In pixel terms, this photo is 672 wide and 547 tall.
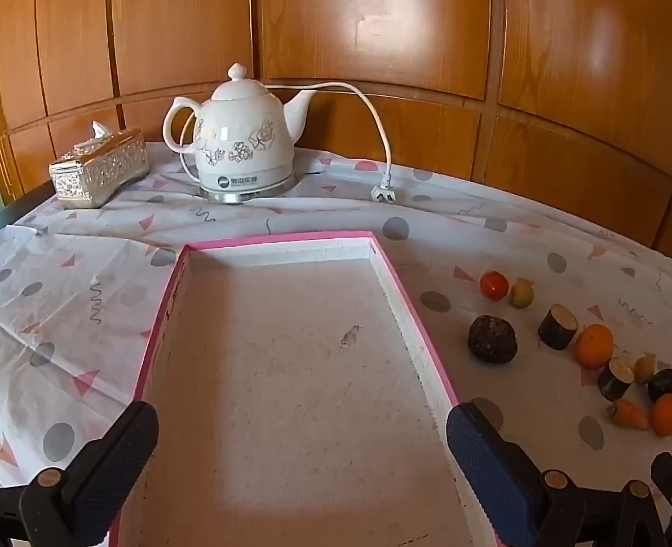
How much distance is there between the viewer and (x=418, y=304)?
296 millimetres

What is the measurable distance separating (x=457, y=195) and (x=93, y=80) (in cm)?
84.1

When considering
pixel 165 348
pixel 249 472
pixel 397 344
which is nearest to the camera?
pixel 249 472

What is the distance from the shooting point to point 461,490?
0.520 feet

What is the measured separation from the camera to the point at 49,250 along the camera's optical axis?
0.365 metres

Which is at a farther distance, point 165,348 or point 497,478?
point 165,348

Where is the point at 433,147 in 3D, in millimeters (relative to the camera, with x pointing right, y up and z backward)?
(155, 199, -506)

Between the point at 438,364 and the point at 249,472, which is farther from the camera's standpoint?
the point at 438,364

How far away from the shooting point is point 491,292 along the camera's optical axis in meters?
0.309

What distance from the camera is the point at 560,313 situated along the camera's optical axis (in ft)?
0.886

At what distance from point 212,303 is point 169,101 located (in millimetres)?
541

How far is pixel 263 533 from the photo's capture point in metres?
0.137

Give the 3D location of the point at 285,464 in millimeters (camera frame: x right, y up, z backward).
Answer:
(-27, -107, -172)

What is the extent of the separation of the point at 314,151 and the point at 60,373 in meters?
0.491

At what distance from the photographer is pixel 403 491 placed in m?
0.161

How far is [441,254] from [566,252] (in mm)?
189

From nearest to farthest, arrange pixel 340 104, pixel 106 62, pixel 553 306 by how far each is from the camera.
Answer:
pixel 553 306 < pixel 340 104 < pixel 106 62

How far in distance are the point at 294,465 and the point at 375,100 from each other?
503 millimetres

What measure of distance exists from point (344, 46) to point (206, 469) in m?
0.556

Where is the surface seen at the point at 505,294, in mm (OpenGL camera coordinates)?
(167, -18, -311)

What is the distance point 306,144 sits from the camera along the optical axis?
565 millimetres

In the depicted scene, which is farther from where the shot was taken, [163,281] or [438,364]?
[163,281]

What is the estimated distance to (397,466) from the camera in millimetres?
175
